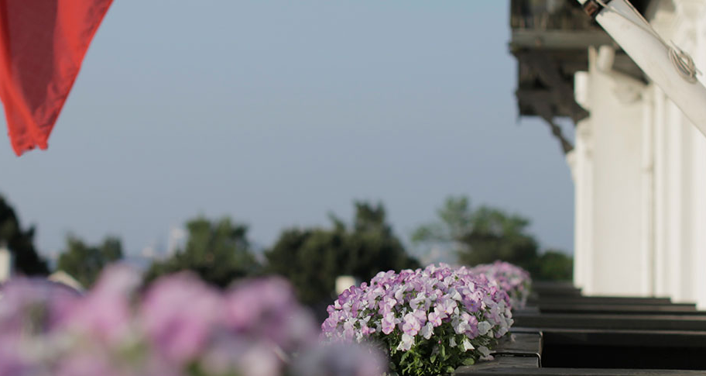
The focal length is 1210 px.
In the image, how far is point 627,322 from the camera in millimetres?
5786

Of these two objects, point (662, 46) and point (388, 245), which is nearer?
point (662, 46)

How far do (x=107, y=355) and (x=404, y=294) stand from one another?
2781mm

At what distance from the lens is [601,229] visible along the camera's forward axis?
1354cm

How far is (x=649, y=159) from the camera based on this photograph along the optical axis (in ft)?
40.3

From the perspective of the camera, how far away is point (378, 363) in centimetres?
117

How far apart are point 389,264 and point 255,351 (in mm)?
59135

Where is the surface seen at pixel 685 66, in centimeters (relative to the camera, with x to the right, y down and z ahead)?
(99, -36, 363)

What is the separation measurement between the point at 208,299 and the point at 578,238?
1621cm

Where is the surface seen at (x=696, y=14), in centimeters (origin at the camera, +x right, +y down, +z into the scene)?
(239, -121, 853)

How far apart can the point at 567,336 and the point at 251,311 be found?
3767 millimetres

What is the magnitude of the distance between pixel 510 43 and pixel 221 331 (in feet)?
36.1

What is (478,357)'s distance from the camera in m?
3.69

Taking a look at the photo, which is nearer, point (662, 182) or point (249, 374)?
point (249, 374)

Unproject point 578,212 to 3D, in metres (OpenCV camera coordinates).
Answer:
(3.19, 0.34, 17.21)

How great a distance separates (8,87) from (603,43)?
24.3 ft

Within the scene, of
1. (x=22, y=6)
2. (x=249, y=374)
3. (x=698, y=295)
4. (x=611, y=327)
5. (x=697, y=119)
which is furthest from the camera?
(x=698, y=295)

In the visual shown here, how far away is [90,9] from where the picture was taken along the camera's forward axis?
14.1 ft

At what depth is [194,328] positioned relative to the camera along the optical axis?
102 cm

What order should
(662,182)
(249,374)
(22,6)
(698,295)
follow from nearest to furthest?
(249,374) < (22,6) < (698,295) < (662,182)

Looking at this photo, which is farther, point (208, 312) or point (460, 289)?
point (460, 289)

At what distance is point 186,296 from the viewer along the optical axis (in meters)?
1.07

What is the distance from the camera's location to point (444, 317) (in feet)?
12.0
